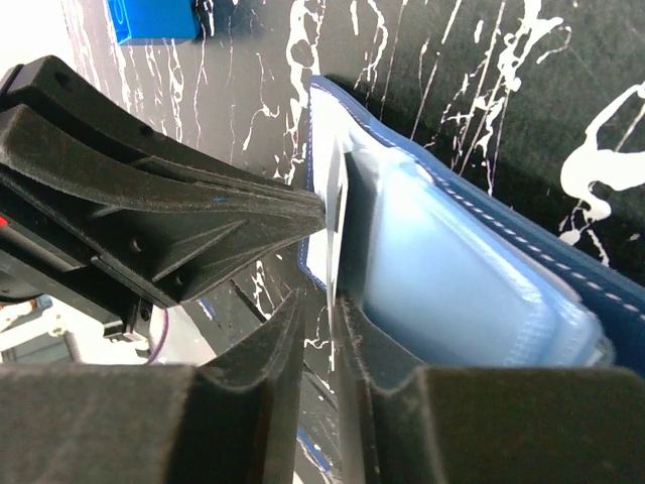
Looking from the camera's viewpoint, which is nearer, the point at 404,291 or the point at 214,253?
the point at 404,291

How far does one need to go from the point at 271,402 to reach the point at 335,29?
143 millimetres

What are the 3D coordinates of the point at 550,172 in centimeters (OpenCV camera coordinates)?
(6.3, -2.0, 10.8)

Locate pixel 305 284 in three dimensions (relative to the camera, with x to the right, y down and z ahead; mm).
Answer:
(-10, 22, 230)

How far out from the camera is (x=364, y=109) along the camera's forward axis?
144 millimetres

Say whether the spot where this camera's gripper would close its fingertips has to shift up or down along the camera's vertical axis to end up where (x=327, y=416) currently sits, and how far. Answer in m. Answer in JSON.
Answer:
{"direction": "down", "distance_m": 0.096}

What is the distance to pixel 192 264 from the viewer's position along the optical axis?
18.6 cm

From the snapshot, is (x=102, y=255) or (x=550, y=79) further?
(x=102, y=255)

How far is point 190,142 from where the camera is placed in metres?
0.306

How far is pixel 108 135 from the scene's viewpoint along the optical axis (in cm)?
14.1

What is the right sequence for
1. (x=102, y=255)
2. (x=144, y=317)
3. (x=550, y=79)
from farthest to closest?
(x=144, y=317) → (x=102, y=255) → (x=550, y=79)

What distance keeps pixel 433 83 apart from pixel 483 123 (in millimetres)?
22

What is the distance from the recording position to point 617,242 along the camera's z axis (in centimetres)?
10.0

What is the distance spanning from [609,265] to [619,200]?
1.8cm

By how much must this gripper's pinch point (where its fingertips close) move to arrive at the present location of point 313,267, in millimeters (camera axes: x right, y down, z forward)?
(-3, -8, 63)

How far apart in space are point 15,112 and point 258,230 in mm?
93

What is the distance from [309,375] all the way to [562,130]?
0.219m

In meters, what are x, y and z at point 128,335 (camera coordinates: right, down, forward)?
(-0.084, 0.038, 0.169)

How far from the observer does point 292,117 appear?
193mm

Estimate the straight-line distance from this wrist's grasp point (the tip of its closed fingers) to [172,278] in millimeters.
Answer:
75

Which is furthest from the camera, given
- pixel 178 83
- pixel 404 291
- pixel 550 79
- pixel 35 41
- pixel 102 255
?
pixel 35 41

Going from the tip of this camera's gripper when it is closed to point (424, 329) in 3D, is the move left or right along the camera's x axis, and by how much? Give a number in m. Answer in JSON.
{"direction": "right", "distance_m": 0.032}

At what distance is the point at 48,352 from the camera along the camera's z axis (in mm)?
2533

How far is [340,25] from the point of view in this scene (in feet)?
0.498

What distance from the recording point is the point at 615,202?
0.320ft

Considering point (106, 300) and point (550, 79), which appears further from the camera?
point (106, 300)

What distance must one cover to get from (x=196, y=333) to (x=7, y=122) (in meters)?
0.385
